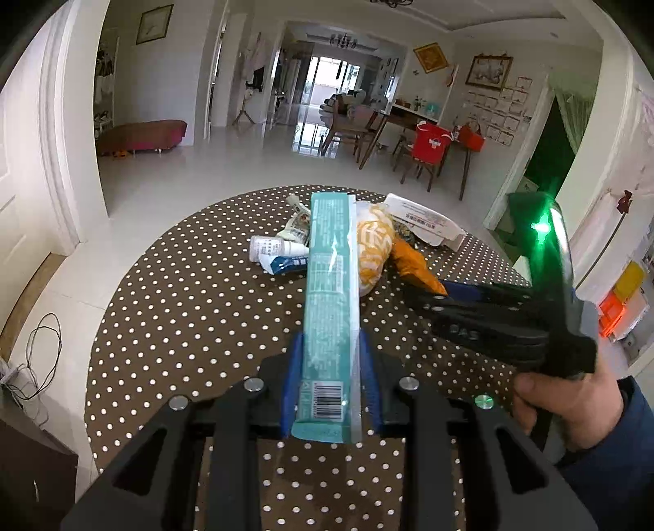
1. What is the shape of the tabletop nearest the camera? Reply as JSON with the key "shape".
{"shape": "round"}
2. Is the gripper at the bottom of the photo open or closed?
The gripper is open, with its two jaws apart.
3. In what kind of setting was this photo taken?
It was taken indoors, in a home with a white tiled floor.
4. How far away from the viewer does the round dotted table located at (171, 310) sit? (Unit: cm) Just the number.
18
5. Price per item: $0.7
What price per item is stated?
$0.7 per item
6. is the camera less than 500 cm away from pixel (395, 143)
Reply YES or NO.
YES
